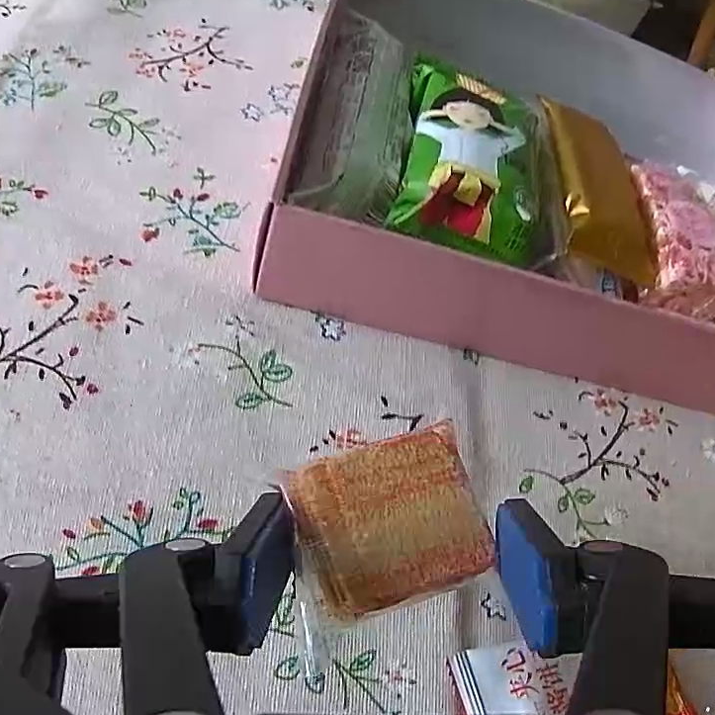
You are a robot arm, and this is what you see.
### Give your best guess for how wide the brown wafer pack is. [centimetres] No need to be exact. Reply in plain English.
To grasp the brown wafer pack, the gripper must open about 4 centimeters.

### Find the distance between the pink box near column 358, row 272 and the brown wafer pack near column 391, row 526. [centimetres] No need to be exact. Reply in plain English.
Taking depth into account, the pink box near column 358, row 272 and the brown wafer pack near column 391, row 526 are 11 centimeters apart.

### Depth reading at the pink box (centimetres)? No need to be exact. Reply in plain English.
The pink box has a depth from the camera of 23 centimeters.

### Estimate depth: the brown wafer pack. [centimetres] No need to be exact. Reply in plain English.
The brown wafer pack has a depth from the camera of 14 centimeters.

